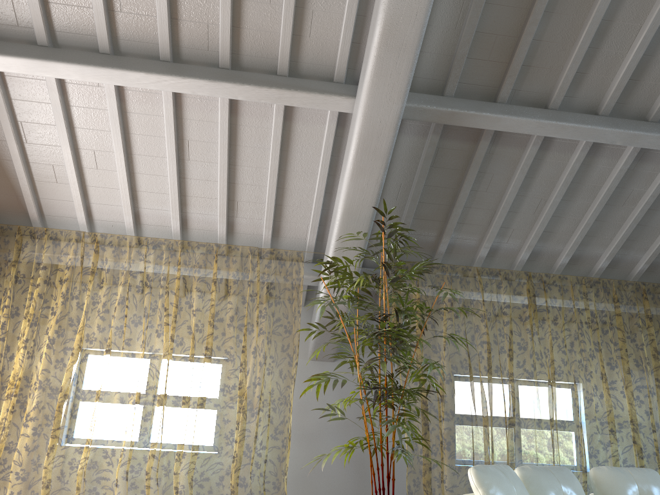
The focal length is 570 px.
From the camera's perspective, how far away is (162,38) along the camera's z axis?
4.05 m

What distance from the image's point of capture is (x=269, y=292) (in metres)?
12.2

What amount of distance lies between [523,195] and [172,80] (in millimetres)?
3191

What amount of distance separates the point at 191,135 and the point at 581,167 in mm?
3361

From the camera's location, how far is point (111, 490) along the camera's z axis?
38.0ft

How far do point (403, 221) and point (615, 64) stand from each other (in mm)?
2119

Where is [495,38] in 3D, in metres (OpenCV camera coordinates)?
(1.20, -1.52, 4.16)

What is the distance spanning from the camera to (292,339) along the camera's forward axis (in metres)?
12.1

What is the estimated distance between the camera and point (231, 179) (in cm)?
504

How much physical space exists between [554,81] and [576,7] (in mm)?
572

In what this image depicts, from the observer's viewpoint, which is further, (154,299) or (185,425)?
(185,425)

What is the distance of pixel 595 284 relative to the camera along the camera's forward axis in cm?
1047

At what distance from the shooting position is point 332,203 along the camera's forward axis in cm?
526

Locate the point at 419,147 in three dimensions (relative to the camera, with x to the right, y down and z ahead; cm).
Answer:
(75, -84, 483)

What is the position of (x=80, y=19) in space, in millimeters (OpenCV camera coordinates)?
(-1749, -1599, 4012)

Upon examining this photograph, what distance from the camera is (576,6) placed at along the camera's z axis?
4.00m

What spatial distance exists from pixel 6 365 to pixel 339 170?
1152 centimetres

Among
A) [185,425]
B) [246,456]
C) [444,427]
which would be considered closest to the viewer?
[444,427]

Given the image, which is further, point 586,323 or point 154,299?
point 154,299

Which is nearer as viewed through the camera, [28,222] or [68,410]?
[28,222]

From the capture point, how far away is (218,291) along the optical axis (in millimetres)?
12885

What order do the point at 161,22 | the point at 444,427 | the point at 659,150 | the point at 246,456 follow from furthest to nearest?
the point at 246,456, the point at 444,427, the point at 659,150, the point at 161,22

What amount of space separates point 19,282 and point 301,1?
12409mm
